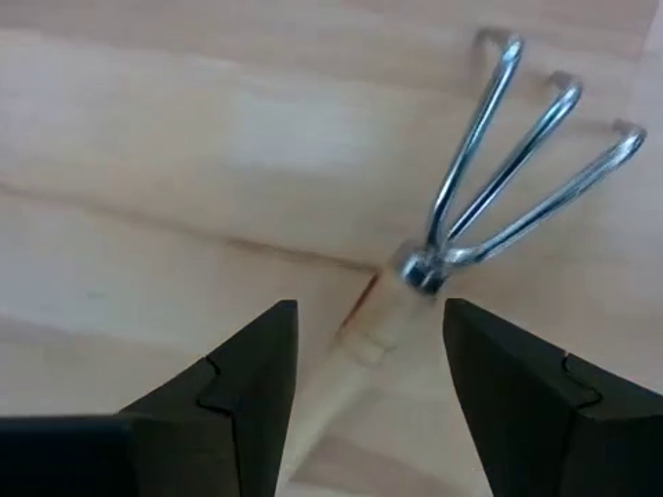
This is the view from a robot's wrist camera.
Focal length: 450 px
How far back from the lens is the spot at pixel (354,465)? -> 0.155 m.
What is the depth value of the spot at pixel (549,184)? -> 0.121 m.
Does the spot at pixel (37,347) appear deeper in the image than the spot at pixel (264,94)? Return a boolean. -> True
